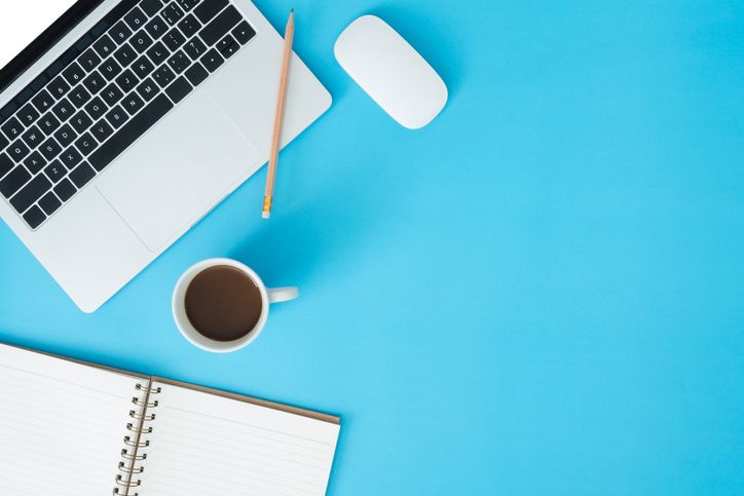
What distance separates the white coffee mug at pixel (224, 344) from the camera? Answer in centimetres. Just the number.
68.5
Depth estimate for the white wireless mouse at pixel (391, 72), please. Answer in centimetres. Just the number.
70.9
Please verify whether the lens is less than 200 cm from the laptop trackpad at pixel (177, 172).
yes
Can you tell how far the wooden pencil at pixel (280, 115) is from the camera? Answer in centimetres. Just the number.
70.9
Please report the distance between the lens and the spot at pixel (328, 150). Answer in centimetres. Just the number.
74.6
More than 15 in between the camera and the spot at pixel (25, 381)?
yes
